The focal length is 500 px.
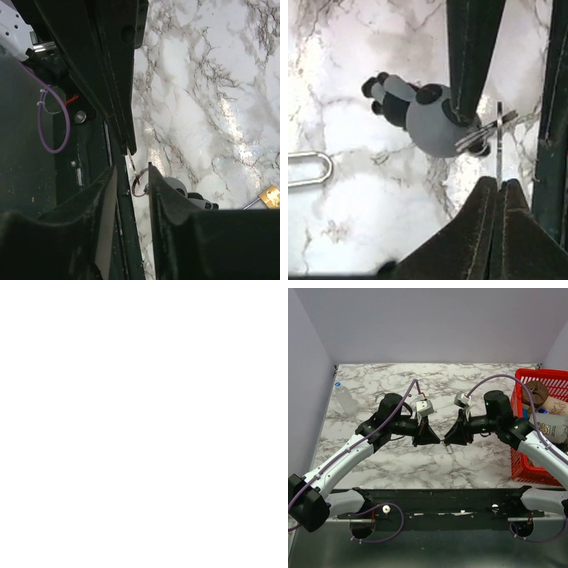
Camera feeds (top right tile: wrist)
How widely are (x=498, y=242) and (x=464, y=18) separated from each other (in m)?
0.060

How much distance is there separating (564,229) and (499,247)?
32.4 centimetres

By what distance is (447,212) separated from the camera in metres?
0.383

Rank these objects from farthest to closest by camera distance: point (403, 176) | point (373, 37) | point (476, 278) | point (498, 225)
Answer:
point (373, 37) → point (403, 176) → point (498, 225) → point (476, 278)

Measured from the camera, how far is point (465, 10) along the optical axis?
12.7cm

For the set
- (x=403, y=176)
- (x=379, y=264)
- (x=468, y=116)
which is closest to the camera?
(x=468, y=116)

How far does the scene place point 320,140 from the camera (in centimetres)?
38.2

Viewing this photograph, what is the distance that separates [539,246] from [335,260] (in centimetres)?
28.3

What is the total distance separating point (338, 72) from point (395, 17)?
2.76 inches

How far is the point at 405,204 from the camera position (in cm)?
37.9

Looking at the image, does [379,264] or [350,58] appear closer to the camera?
[379,264]

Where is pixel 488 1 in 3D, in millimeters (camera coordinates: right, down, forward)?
(16, -37, 134)

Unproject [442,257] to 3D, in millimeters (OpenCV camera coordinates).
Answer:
(3, 21, 90)

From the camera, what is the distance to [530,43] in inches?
17.74

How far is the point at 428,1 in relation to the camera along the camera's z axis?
0.441m

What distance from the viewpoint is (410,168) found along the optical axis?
0.389 metres

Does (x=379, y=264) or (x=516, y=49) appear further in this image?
(x=516, y=49)

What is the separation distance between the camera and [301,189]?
0.368m

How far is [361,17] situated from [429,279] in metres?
0.368

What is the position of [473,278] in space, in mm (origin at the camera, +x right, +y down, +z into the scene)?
(7, 21, 79)

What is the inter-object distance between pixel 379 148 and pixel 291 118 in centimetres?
6.5

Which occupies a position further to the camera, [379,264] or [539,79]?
[539,79]

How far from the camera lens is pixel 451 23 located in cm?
13.1
